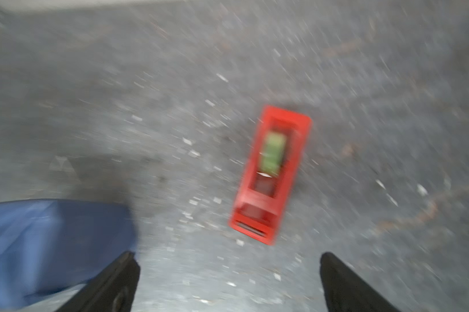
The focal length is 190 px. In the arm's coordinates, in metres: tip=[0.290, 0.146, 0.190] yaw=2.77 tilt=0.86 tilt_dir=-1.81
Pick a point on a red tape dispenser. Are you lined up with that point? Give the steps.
Red tape dispenser: pixel (283, 127)
Spot straight below the gripper: (250, 244)
Error right in the image ≈ 0.049 m
Error up in the image ≈ 0.132 m
Image right, in the arm's axes = (cos(yaw), sin(yaw)) = (cos(2.77), sin(2.77)) = (-0.932, 0.363)
Image up, in the arm's axes = (-sin(yaw), cos(yaw)) = (-0.363, -0.932)
Move = error right × image right + error up × image up = 0.049 × (-0.932, 0.363) + 0.132 × (-0.363, -0.932) = (-0.094, -0.105) m
Target = tip + move = (0.290, 0.146) + (-0.094, -0.105) = (0.196, 0.041) m
Length of the move = √((-0.094)² + (-0.105)²) = 0.141 m
Lined up (within 0.02 m)? 0.141 ≥ 0.02, so no
